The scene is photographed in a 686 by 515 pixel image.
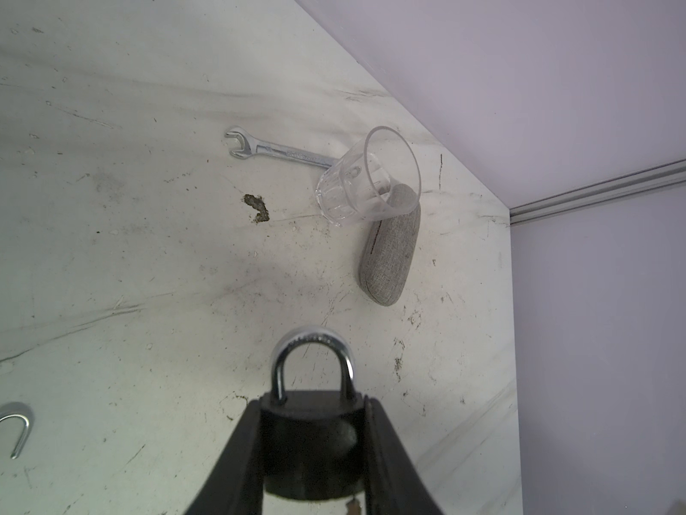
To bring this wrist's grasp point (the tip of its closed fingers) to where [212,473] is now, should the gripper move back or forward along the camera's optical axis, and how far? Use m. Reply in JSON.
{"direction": "back", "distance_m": 0.030}

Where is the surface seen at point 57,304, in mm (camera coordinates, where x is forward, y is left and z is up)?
(173, 189, -29)

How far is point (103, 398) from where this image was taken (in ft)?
0.599

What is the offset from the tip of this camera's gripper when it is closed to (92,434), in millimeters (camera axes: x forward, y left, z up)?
(82, 154, -60)

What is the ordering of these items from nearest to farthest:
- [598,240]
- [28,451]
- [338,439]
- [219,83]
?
[338,439]
[28,451]
[219,83]
[598,240]

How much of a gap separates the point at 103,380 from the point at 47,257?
8.5 cm

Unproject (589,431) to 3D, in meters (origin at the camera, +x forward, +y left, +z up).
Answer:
(0.551, -0.423, -0.281)

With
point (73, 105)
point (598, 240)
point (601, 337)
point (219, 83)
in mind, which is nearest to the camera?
point (73, 105)

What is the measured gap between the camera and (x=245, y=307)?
0.258m

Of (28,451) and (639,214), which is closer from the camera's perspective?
(28,451)

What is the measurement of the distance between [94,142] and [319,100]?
0.816 feet

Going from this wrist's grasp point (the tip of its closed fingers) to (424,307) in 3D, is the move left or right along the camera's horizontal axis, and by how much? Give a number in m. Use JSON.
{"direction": "right", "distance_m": 0.126}

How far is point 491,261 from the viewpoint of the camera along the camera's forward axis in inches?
23.91

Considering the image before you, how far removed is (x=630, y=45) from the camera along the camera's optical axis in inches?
15.74

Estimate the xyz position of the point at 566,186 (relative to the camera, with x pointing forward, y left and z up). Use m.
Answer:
(0.646, -0.458, 0.138)

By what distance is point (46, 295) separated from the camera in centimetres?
17.1

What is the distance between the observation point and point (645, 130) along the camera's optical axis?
508 mm

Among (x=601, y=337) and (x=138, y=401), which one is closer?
(x=138, y=401)

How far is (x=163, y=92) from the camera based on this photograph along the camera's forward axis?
239 millimetres

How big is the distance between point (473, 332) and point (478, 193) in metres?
0.266

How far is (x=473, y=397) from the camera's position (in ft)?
1.587

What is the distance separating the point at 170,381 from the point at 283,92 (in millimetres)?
297

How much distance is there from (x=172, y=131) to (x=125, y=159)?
0.046m

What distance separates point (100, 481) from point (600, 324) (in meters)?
0.745

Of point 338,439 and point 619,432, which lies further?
point 619,432

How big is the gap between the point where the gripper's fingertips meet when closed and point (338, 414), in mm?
16

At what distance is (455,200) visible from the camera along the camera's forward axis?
0.552 meters
